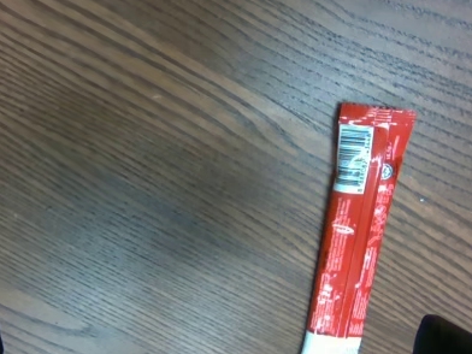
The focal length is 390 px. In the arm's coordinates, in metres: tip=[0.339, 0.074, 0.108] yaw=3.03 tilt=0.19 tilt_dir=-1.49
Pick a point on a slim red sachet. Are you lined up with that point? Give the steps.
Slim red sachet: at (353, 241)
Spot straight below the gripper: (208, 202)
Error right in the picture ≈ 0.076 m
Error up in the picture ≈ -0.017 m
Picture right, in the arm's axes = (cos(yaw), sin(yaw)) = (cos(3.03), sin(3.03)) = (-0.994, 0.111)
Picture up, in the arm's axes = (-sin(yaw), cos(yaw)) = (-0.111, -0.994)
Move = error right * picture right + error up * picture up = 0.076 * (-0.994, 0.111) + (-0.017) * (-0.111, -0.994) = (-0.074, 0.025) m
Goal = tip + move = (0.339, 0.074) + (-0.074, 0.025) = (0.265, 0.099) m
Distance to move = sqrt((-0.074)^2 + 0.025^2) = 0.078 m
Lined up (within 0.02 m)? 0.078 >= 0.02, so no
